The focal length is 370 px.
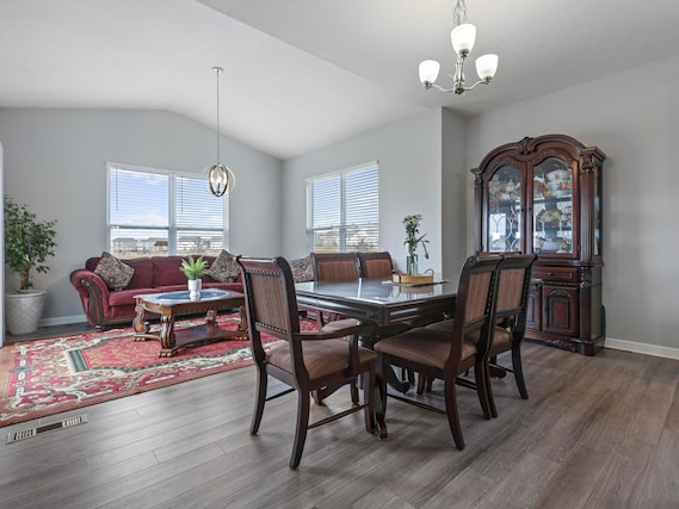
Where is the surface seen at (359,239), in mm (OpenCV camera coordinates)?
(319, -241, 5759)

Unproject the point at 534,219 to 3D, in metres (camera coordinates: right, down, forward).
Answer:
(2.02, -0.36, 3.81)

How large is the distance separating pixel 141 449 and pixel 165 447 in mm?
111

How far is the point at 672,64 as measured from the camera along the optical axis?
129 inches

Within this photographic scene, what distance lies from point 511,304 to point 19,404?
3.17 metres

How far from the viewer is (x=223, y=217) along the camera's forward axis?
665 centimetres

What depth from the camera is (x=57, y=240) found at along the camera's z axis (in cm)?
508

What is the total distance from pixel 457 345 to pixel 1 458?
226 cm

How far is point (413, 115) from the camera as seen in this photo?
486 centimetres

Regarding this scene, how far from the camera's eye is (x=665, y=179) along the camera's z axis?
3.31 meters

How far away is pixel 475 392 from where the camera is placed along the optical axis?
255cm

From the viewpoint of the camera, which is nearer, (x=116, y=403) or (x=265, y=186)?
(x=116, y=403)

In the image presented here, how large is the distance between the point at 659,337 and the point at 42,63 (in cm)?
653

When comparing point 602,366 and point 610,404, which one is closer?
point 610,404

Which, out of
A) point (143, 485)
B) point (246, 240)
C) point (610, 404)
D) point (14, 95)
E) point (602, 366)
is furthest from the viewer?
point (246, 240)

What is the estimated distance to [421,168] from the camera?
4.74 meters

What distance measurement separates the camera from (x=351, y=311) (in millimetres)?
1870

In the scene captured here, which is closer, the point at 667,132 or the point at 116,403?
the point at 116,403

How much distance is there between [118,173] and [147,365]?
362cm

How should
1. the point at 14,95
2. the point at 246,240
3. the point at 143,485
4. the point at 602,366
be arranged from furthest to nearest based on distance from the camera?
1. the point at 246,240
2. the point at 14,95
3. the point at 602,366
4. the point at 143,485

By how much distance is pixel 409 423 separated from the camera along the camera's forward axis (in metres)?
2.11

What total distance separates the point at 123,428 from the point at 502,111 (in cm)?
479

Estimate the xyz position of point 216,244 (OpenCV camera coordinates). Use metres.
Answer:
(-2.15, -0.17, 6.58)
